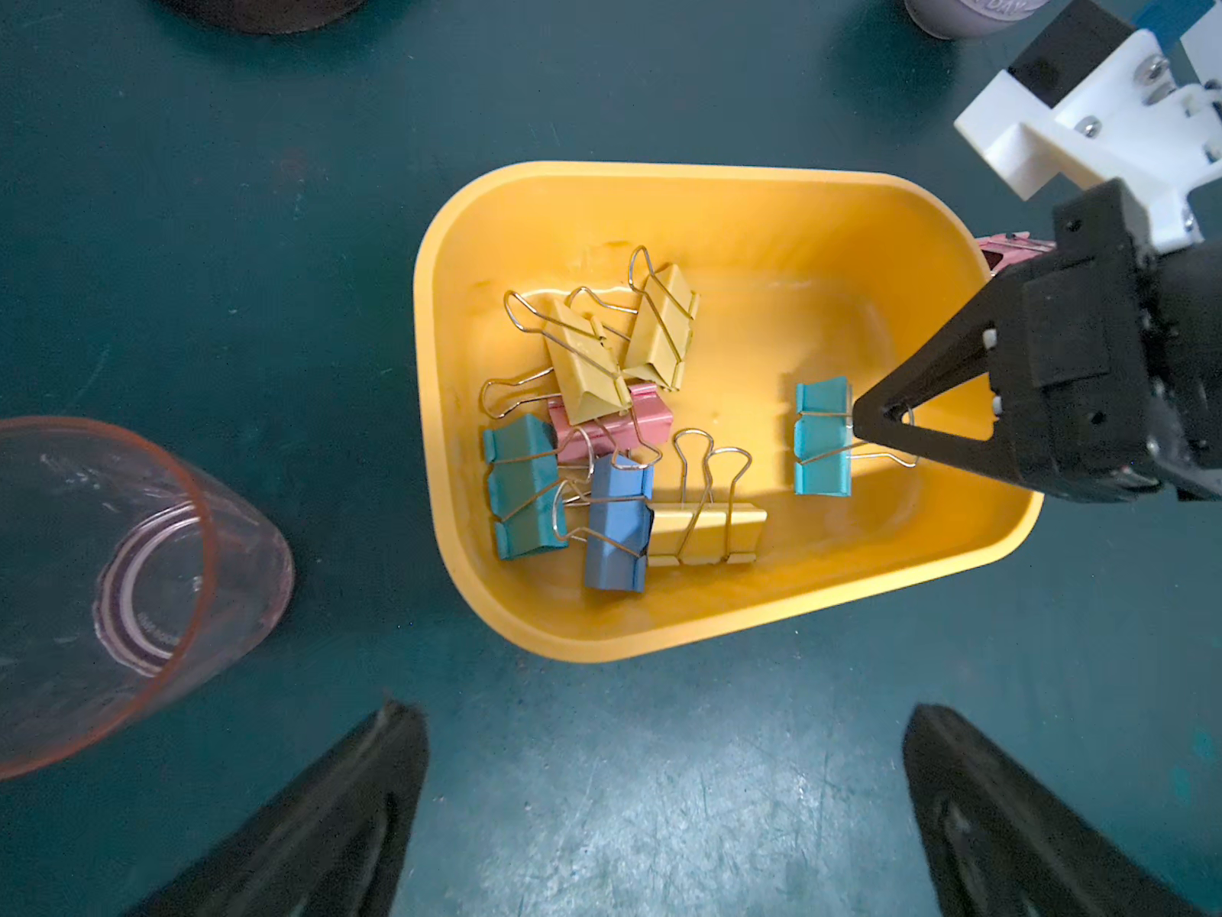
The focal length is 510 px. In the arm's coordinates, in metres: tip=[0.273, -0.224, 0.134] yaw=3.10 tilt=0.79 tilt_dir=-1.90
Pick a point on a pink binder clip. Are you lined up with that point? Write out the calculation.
Pink binder clip: at (609, 431)
Going straight down, the gripper lands at: (581, 660)
Offset right in the picture: about 0.005 m
Offset up in the picture: about 0.086 m
Picture right, in the arm's axes = (cos(yaw), sin(yaw)) = (cos(3.10), sin(3.10)) = (-0.999, 0.042)
Picture up, in the arm's axes = (-sin(yaw), cos(yaw)) = (-0.042, -0.999)
Move = offset right * picture right + offset up * picture up = 0.005 * (-0.999, 0.042) + 0.086 * (-0.042, -0.999) = (-0.009, -0.086) m
Target = tip + move = (0.273, -0.224) + (-0.009, -0.086) = (0.264, -0.310) m
Distance to move = sqrt((-0.009)^2 + (-0.086)^2) = 0.086 m
Lined up (within 0.02 m)? 0.086 >= 0.02, so no
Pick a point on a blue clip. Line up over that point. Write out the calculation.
Blue clip: at (523, 482)
Going straight down, the gripper lands at: (581, 660)
Offset right in the picture: about -0.028 m
Offset up in the picture: about 0.064 m
Picture right, in the arm's axes = (cos(yaw), sin(yaw)) = (cos(3.10), sin(3.10)) = (-0.999, 0.042)
Picture up, in the arm's axes = (-sin(yaw), cos(yaw)) = (-0.042, -0.999)
Move = offset right * picture right + offset up * picture up = -0.028 * (-0.999, 0.042) + 0.064 * (-0.042, -0.999) = (0.025, -0.065) m
Target = tip + move = (0.273, -0.224) + (0.025, -0.065) = (0.298, -0.289) m
Distance to move = sqrt(0.025^2 + (-0.065)^2) = 0.070 m
Lined up before the move (within 0.02 m)? 0.070 >= 0.02, so no
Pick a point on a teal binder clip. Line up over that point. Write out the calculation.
Teal binder clip: at (823, 399)
Going straight down, the gripper lands at: (581, 660)
Offset right in the picture: about 0.111 m
Offset up in the picture: about 0.112 m
Picture right, in the arm's axes = (cos(yaw), sin(yaw)) = (cos(3.10), sin(3.10)) = (-0.999, 0.042)
Picture up, in the arm's axes = (-sin(yaw), cos(yaw)) = (-0.042, -0.999)
Move = offset right * picture right + offset up * picture up = 0.111 * (-0.999, 0.042) + 0.112 * (-0.042, -0.999) = (-0.116, -0.107) m
Target = tip + move = (0.273, -0.224) + (-0.116, -0.107) = (0.157, -0.331) m
Distance to move = sqrt((-0.116)^2 + (-0.107)^2) = 0.158 m
Lined up before the move (within 0.02 m)? 0.158 >= 0.02, so no
